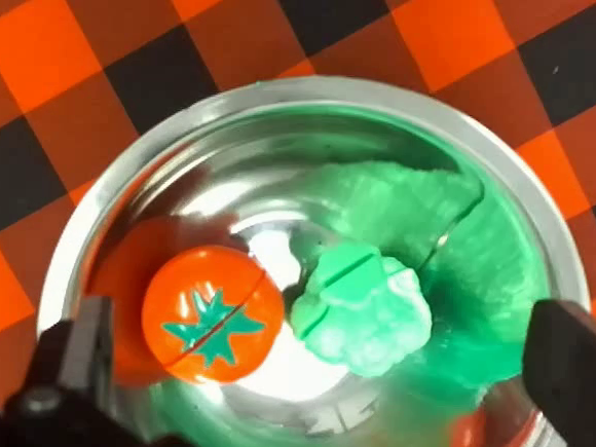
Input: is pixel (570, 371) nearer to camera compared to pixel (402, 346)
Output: Yes.
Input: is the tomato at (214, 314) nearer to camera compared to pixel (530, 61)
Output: Yes.
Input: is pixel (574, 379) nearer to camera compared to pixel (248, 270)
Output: Yes.
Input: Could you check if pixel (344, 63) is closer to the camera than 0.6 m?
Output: Yes.
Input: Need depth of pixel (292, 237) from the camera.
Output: Roughly 0.342 m.
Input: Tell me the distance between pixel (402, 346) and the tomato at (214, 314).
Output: Roughly 0.079 m.
